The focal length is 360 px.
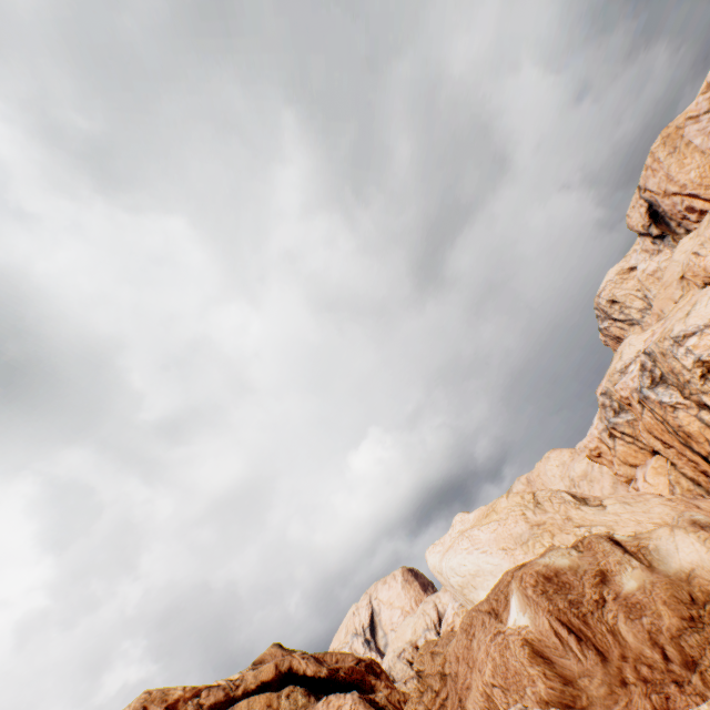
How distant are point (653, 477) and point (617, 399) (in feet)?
35.3

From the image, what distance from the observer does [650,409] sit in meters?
39.1

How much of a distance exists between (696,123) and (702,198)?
13.3 metres

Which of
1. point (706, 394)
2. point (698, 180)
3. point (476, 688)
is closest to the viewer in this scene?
point (476, 688)

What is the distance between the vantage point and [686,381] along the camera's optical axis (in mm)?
33312

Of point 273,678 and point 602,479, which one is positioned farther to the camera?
point 602,479

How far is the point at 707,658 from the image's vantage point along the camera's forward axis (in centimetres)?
1603

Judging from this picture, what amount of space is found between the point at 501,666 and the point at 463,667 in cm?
326

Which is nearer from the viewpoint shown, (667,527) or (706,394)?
(667,527)

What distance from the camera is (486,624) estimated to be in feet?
67.4

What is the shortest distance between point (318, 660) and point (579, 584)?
24.8 metres

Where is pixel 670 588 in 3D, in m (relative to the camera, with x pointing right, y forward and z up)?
(16.46, 18.52, -12.18)

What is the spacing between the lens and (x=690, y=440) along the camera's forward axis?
35094 mm

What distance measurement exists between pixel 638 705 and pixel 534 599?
5.01 meters

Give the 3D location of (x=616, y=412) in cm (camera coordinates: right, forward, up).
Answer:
(3772, 5125, -825)

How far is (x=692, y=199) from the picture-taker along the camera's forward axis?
6994cm

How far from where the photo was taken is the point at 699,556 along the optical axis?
19.6 m

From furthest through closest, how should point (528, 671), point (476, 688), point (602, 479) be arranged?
point (602, 479)
point (476, 688)
point (528, 671)

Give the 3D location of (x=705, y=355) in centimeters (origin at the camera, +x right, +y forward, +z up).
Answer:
(3124, 3169, -5)

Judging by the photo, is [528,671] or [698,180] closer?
[528,671]

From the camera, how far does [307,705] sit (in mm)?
26703

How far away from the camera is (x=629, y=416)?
4909 centimetres

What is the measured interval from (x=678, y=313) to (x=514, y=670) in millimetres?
36520
